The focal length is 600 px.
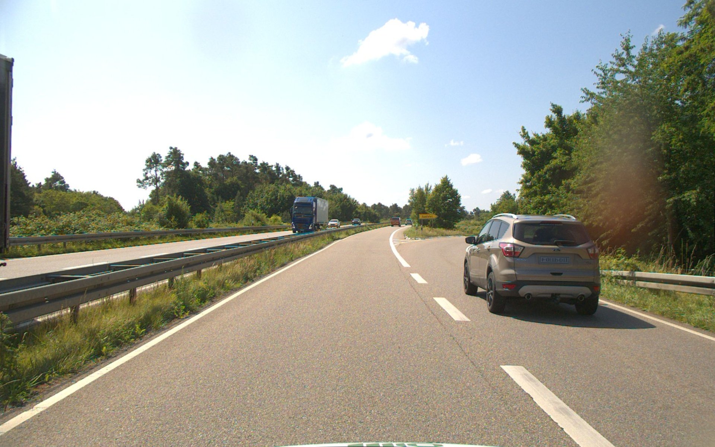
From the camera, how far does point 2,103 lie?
31.5 ft

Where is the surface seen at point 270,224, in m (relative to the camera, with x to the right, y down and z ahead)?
(-11.37, 0.54, 73.58)

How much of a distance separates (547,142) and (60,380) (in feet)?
100

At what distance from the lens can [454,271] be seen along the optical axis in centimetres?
1948

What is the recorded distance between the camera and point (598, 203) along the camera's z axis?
77.6ft

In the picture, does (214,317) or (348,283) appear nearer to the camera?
(214,317)

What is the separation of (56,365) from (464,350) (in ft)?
14.8

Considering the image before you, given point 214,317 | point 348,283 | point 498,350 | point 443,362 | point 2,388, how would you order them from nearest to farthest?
1. point 2,388
2. point 443,362
3. point 498,350
4. point 214,317
5. point 348,283

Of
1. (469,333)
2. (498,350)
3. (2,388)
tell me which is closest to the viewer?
(2,388)

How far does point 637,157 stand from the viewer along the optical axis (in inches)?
913

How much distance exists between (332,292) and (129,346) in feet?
19.9

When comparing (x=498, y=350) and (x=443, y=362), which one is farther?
(x=498, y=350)

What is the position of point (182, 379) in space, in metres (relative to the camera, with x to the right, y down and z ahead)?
(-1.78, 1.49, 5.92)

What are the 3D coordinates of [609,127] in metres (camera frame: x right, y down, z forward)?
(9.72, -3.48, 23.70)

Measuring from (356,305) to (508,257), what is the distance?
2.94m

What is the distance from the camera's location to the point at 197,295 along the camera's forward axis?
10778 millimetres

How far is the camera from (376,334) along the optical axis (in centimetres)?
834

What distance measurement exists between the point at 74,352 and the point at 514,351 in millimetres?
4994

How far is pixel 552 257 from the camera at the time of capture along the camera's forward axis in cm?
916

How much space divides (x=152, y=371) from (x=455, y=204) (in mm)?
68428

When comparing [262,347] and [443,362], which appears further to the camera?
[262,347]

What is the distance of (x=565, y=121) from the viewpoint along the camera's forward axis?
3289cm

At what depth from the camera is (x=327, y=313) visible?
33.5 ft
